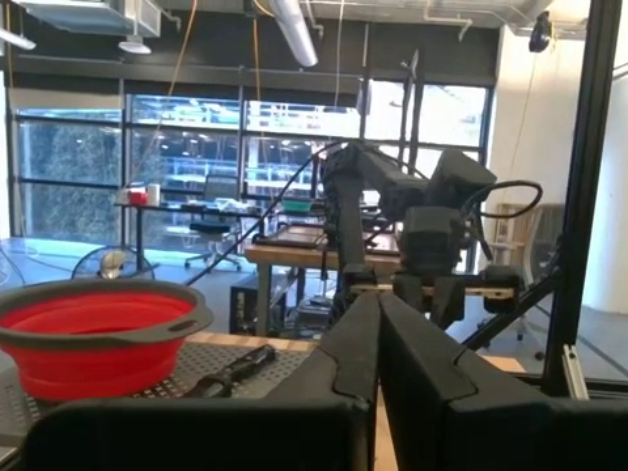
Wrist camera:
Of the surface at 291,109 and the surface at 147,194, which is a longer way from the camera? Answer in a sentence.
The farther one is the surface at 291,109.
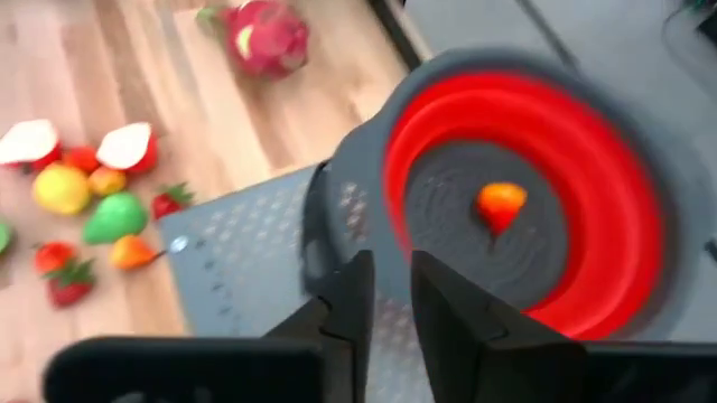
Of the surface at 310,84 and the surface at 576,22, which is a longer way from the camera? Answer in a sentence.
The farther one is the surface at 576,22.
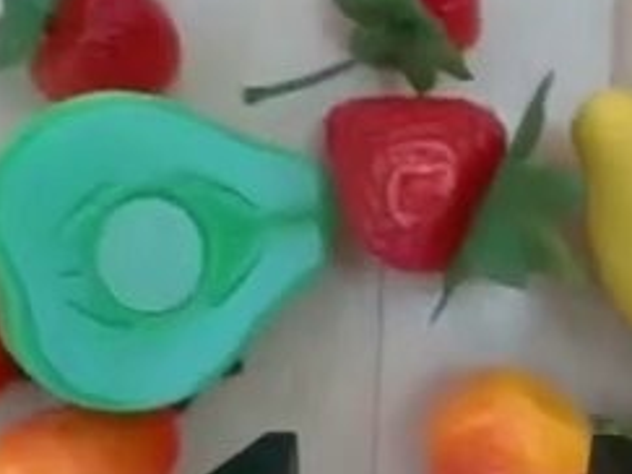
Of the surface at 196,342 and the surface at 508,92, which is a longer way from the camera? Answer in a sentence.
The farther one is the surface at 508,92.
